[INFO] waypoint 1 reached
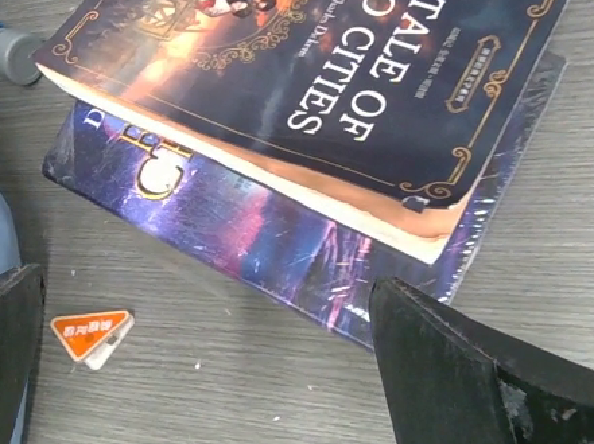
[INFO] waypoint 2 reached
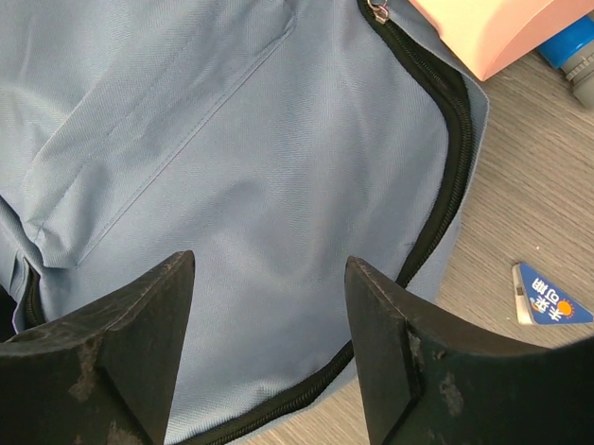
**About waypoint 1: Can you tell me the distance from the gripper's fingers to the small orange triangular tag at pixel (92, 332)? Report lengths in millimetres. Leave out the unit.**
202

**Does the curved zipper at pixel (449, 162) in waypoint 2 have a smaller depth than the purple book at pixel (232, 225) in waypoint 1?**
yes

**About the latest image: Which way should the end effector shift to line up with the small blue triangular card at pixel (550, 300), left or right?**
right

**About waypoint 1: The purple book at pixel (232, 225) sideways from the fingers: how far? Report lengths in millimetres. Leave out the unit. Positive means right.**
12

